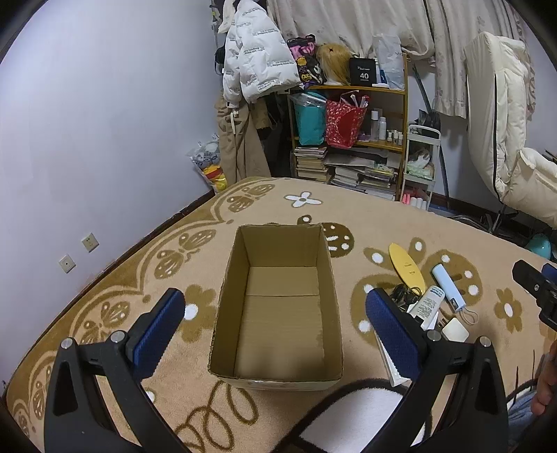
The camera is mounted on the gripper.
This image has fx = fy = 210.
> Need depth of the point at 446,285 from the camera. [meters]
0.307 metres
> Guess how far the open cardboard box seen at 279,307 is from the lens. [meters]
0.356 metres
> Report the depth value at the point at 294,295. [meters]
0.370 metres
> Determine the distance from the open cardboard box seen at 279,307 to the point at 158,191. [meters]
1.181 metres
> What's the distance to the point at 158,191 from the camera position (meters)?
1.201 metres
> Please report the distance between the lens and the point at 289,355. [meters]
0.285 metres
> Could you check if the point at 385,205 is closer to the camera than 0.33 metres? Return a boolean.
false
